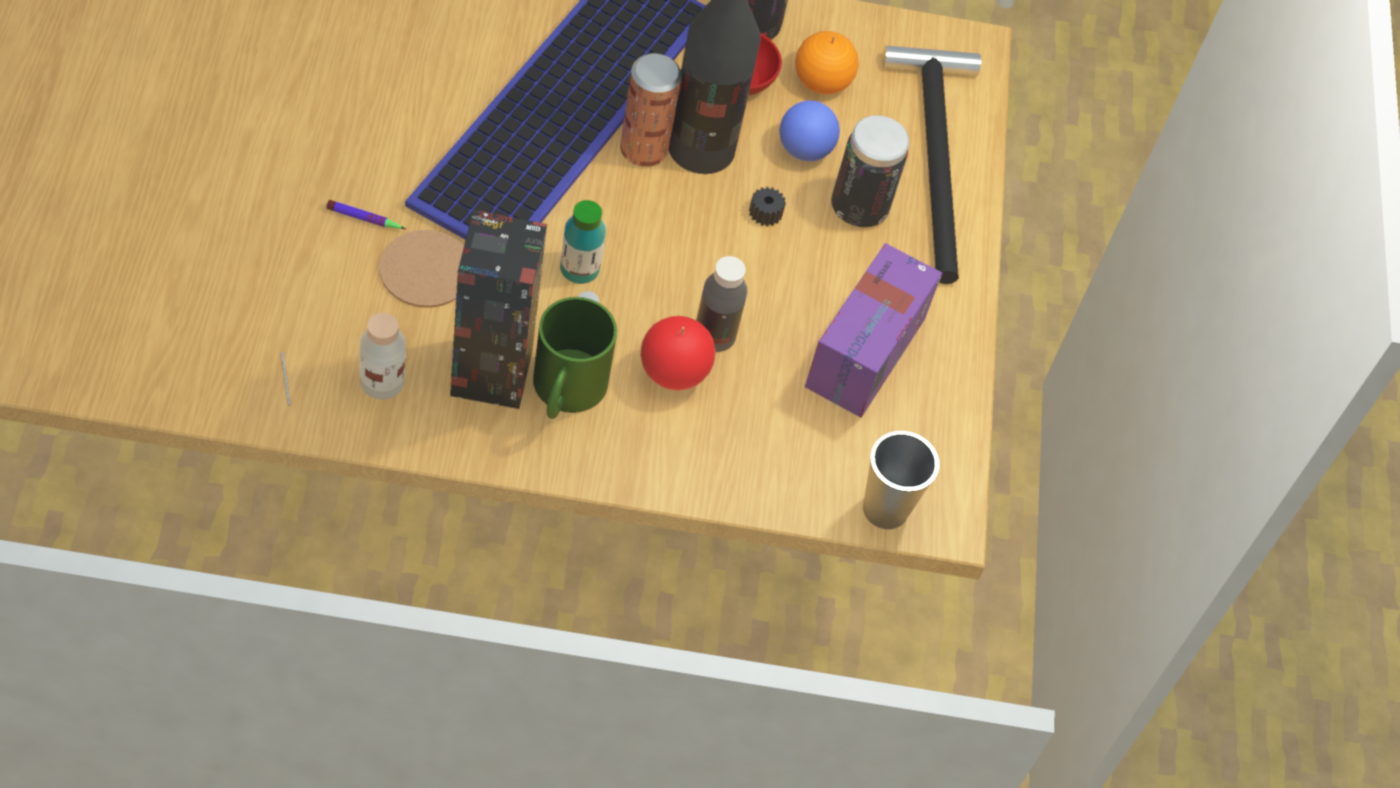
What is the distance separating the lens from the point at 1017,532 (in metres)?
3.100

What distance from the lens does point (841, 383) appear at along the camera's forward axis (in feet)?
7.458

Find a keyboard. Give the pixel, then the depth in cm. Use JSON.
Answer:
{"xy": [551, 114], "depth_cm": 244.8}

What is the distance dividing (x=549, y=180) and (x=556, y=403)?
0.316m

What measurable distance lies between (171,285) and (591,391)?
448 millimetres

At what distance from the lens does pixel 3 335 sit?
87.55 inches

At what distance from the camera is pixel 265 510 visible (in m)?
2.969

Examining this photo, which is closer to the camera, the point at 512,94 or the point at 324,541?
the point at 512,94

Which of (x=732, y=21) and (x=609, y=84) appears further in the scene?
(x=609, y=84)

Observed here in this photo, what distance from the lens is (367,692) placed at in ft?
6.353

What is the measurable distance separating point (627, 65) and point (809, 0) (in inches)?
10.03

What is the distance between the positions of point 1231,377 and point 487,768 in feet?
2.794

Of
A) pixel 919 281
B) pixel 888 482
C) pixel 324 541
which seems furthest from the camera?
pixel 324 541

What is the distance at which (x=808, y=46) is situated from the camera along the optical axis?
8.175 ft

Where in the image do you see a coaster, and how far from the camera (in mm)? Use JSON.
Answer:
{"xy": [422, 268], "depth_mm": 2327}

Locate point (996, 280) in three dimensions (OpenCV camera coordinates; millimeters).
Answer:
(322, -123, 2420)

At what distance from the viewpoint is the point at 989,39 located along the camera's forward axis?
261.1cm

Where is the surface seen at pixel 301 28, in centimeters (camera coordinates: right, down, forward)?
(-44.5, -40.8, 248.7)

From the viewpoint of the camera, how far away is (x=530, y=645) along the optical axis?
183.0 cm
